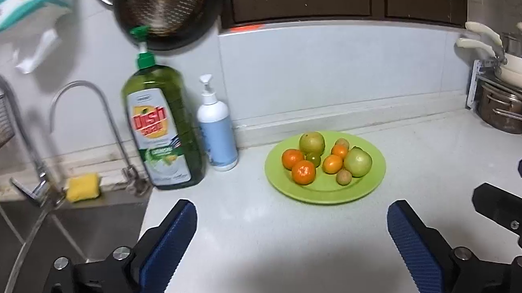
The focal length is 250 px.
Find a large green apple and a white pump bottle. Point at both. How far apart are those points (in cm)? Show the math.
Large green apple: pixel (357, 161), depth ~ 40.8 cm
White pump bottle: pixel (216, 130), depth ~ 42.8 cm
Offset in the image plane ~ 25.1 cm
Depth offset = 42.8 - 40.8 = 2.0 cm
Distance = sqrt(offset in the image plane**2 + depth offset**2) = sqrt(25.1**2 + 2.0**2) = 25.2 cm
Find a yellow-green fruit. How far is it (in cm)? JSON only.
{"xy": [312, 142], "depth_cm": 47.0}
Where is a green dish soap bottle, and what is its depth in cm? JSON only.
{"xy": [162, 121], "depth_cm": 36.0}
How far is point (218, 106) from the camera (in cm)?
42.5
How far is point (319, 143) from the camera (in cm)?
47.2
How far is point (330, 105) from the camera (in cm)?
57.2
